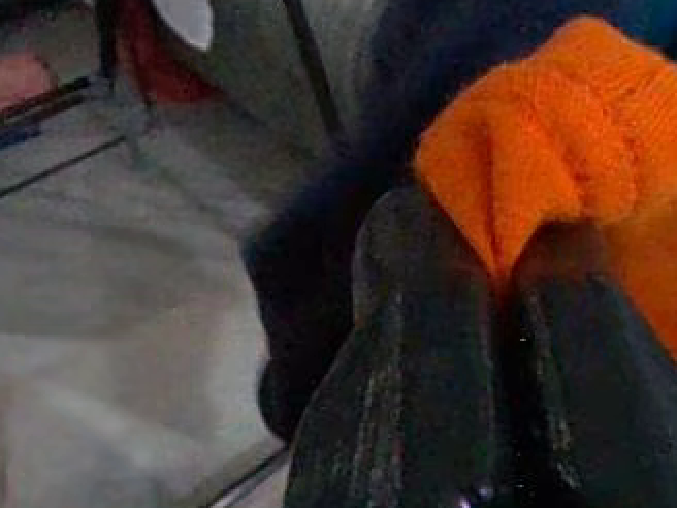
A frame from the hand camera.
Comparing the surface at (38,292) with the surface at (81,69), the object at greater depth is the surface at (81,69).
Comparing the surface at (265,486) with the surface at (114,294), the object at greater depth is the surface at (114,294).
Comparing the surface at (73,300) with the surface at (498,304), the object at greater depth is the surface at (73,300).
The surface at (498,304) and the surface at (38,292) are 920 mm apart.
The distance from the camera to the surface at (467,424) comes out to 62 mm.
